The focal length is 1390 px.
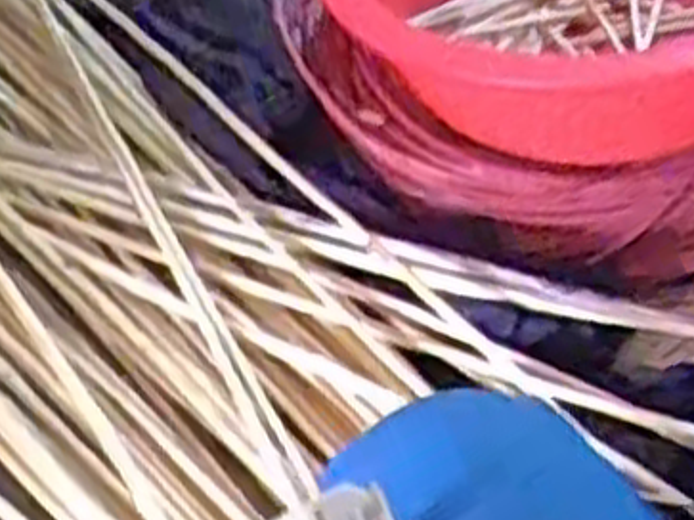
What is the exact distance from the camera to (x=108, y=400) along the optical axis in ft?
3.231

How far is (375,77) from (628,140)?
0.664 feet

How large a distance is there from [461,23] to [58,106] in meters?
0.345

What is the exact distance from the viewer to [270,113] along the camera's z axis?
1102 millimetres

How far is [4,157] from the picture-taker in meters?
1.178

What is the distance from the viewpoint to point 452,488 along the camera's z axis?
511mm

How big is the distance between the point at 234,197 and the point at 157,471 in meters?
0.227

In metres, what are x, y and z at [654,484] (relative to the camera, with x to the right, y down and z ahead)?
(0.199, 0.145, 0.879)

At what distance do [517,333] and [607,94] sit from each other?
0.689 ft

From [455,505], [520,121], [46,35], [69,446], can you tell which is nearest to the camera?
[455,505]

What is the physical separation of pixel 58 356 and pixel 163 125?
0.715 ft

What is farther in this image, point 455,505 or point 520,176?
point 520,176

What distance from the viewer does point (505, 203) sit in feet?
3.605

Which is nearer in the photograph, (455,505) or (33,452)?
(455,505)

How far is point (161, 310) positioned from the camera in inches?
41.01

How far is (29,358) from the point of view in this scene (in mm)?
1010

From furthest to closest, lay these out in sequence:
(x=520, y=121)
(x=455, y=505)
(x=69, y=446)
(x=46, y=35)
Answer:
1. (x=46, y=35)
2. (x=520, y=121)
3. (x=69, y=446)
4. (x=455, y=505)

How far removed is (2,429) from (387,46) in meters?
0.397

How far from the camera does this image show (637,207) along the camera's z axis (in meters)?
1.077

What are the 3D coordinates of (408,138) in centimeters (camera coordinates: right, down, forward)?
(4.8, -9.5, 109.4)

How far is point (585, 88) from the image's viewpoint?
3.502 ft

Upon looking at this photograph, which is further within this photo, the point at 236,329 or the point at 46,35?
the point at 46,35

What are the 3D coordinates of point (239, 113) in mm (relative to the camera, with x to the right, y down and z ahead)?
(-83, -114, 1114)
